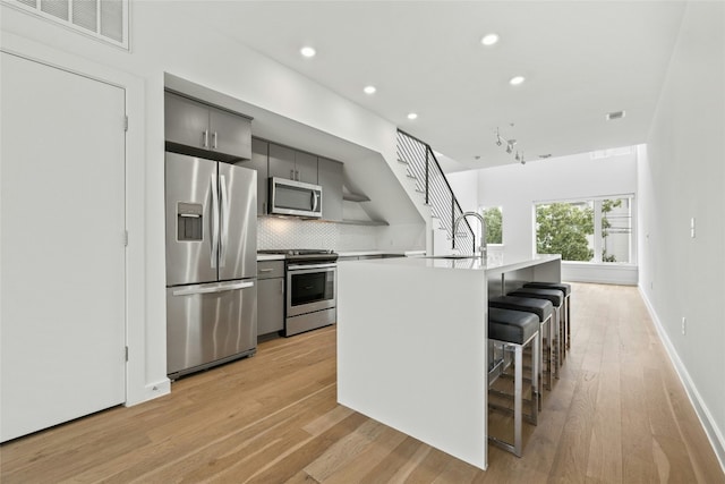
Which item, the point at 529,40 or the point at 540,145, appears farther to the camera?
the point at 540,145

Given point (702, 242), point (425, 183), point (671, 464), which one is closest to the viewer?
point (671, 464)

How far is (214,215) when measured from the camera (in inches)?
108

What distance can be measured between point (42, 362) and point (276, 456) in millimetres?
1431

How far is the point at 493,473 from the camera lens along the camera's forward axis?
1516 millimetres

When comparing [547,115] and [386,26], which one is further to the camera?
[547,115]

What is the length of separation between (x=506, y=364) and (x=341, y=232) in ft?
10.5

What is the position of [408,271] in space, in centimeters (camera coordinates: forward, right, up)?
(181, 25, -16)

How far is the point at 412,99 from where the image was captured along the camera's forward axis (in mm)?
3822

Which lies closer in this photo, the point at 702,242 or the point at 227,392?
the point at 702,242

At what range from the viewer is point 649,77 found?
3.30m

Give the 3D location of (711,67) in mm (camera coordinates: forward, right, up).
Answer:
(1721, 1821, 909)

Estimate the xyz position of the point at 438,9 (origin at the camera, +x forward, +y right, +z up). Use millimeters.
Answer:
(2346, 543, 1649)

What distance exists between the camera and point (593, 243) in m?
8.34

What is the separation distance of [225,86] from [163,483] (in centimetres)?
263

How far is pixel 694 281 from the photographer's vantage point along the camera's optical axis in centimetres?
210

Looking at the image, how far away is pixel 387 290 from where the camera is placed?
6.23ft

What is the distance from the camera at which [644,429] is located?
6.11 feet

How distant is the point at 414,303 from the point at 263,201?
2.63 meters

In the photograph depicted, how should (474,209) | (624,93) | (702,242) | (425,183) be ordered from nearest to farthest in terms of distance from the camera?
(702,242) < (624,93) < (425,183) < (474,209)

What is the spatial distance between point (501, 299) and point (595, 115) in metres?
3.53

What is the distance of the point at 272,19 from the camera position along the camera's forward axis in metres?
2.48

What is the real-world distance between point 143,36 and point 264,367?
259 centimetres
